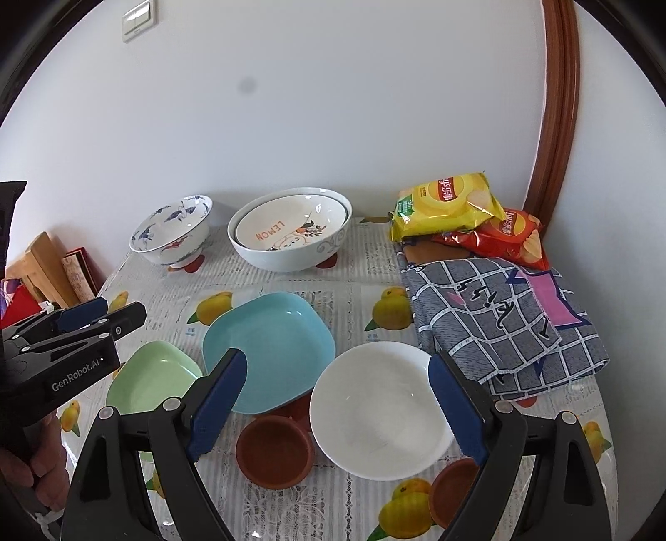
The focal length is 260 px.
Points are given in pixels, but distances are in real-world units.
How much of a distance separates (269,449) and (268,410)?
39 millimetres

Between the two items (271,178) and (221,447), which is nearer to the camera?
(221,447)

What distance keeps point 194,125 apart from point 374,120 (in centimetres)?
34.2

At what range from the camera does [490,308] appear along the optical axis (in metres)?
0.28

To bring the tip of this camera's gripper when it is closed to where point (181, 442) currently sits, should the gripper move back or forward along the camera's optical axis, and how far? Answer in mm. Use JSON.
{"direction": "back", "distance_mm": 77}

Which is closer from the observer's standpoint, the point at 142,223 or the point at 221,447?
the point at 221,447

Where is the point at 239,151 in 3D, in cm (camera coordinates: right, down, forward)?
(-18.7, -25.1, 41.4)

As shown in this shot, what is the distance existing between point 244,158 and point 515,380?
54.8cm

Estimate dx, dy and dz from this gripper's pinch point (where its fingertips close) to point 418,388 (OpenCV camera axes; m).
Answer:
(0.074, 0.062, 0.091)

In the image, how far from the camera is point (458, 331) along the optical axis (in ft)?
0.74

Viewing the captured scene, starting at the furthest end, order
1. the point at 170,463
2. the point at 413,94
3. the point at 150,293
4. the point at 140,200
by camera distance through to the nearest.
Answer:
the point at 140,200 > the point at 150,293 > the point at 413,94 > the point at 170,463

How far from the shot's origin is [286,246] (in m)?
0.41

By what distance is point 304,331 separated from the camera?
30.0 cm

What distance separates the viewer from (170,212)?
0.44 meters

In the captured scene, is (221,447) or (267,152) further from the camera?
(267,152)

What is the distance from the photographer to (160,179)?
0.43 metres

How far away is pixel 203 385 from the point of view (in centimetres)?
7.6

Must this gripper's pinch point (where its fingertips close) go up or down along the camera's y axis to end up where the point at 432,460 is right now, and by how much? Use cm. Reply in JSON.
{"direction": "down", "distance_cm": 9.6}

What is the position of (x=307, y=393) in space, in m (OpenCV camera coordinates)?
(-0.030, 0.105, 0.231)

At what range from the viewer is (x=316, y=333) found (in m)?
0.29

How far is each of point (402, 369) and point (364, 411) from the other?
0.186 feet

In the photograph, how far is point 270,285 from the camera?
361 millimetres

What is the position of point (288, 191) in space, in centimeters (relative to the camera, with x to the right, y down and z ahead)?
(-9.3, -17.3, 45.1)

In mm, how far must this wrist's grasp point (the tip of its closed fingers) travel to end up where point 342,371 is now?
97

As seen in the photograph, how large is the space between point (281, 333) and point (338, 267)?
14.2 centimetres

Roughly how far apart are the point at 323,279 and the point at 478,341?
9.00 inches

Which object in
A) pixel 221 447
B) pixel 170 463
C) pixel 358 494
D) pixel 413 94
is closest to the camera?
pixel 170 463
